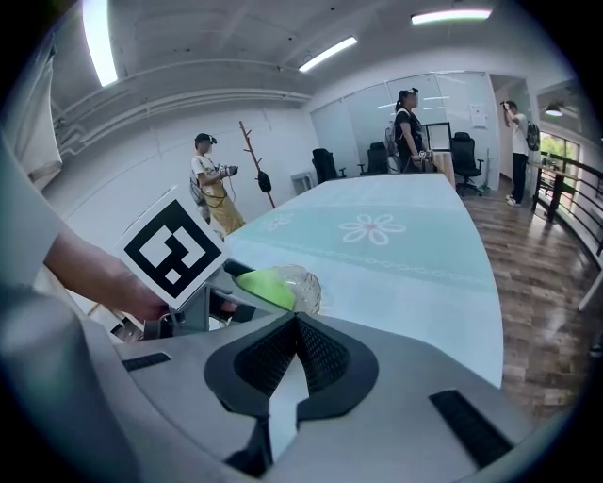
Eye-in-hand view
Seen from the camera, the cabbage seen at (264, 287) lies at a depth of 17.3cm.
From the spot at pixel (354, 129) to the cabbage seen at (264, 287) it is 410.0cm.
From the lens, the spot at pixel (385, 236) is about 27.3cm away.
